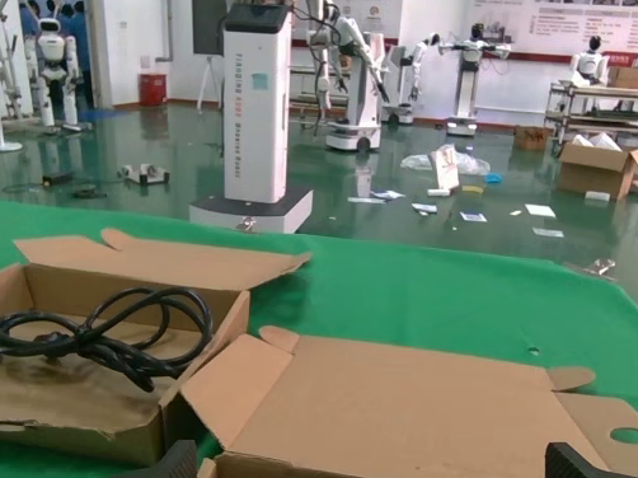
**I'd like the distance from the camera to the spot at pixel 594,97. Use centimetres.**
530.1 centimetres

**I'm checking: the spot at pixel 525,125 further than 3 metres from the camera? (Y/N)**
Y

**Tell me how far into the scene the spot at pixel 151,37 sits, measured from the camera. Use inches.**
276.0 inches

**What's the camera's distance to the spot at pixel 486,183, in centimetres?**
440.4 centimetres

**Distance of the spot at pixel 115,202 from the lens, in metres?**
3.555 metres

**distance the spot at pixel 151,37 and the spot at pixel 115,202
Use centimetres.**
438.5 centimetres

